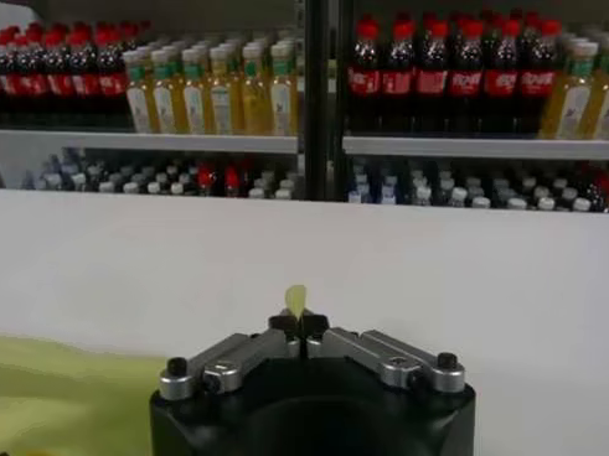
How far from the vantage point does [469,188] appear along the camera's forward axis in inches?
41.72

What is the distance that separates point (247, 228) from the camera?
1.443ft

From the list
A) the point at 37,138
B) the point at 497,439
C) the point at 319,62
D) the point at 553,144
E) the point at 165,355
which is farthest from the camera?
the point at 37,138

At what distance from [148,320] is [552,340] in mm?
300

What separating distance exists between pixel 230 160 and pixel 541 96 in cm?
77.9

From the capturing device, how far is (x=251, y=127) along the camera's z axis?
0.99 meters

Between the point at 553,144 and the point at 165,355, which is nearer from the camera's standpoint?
the point at 165,355

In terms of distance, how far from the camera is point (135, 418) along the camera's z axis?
0.24 metres

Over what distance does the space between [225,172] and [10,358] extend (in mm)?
871

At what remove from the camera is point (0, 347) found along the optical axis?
0.917ft

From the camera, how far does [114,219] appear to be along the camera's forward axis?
18.13 inches

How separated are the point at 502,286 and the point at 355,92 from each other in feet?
2.18

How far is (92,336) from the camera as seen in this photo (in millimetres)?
301

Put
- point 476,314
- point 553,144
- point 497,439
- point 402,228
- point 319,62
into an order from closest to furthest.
point 497,439 → point 476,314 → point 402,228 → point 319,62 → point 553,144

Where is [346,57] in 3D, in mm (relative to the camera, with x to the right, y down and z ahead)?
(90, -367, 892)

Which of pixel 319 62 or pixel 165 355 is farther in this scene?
pixel 319 62

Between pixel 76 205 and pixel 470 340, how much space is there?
46.2cm

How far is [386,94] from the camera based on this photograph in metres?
0.92

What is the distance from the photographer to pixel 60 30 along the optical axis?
1046mm

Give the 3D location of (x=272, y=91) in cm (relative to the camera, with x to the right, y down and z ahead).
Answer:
(-7.5, -31.5, 94.6)

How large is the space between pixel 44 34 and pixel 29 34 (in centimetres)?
4.5

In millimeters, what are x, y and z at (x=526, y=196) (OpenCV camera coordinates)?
(550, -78, 1039)

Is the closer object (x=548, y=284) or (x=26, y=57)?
(x=548, y=284)
